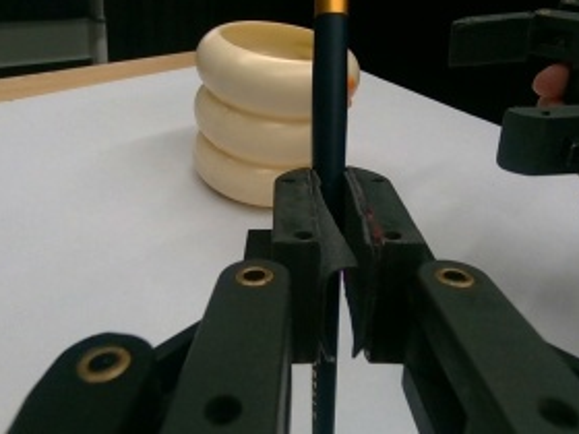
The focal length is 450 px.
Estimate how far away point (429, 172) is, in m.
0.382
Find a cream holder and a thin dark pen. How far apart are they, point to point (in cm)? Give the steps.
Cream holder: at (255, 54), depth ≈ 24.9 cm
Thin dark pen: at (336, 114), depth ≈ 9.0 cm
Gap in the image plane ≈ 6.4 cm
Depth gap = 24.9 - 9.0 = 15.9 cm
Distance = sqrt(gap in the image plane^2 + depth gap^2) = sqrt(6.4^2 + 15.9^2) = 17.1 cm
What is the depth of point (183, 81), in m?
0.467
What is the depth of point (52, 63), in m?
1.664
